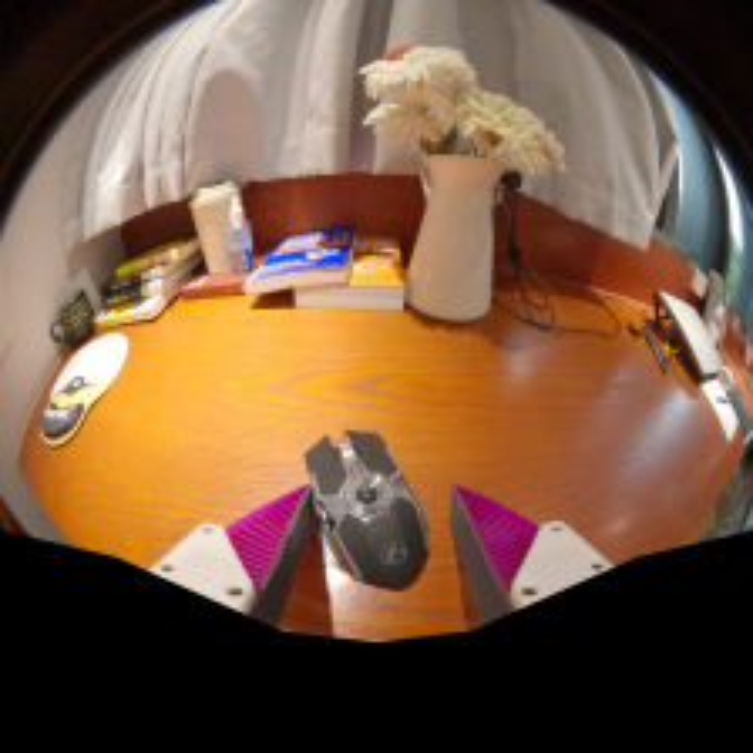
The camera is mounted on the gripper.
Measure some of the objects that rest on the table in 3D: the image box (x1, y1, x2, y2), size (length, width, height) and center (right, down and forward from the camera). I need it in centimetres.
black computer mouse: [306, 430, 430, 588]; [11.7, 6.1, 3.5]; [-0.8, 8.7, 18.2] cm

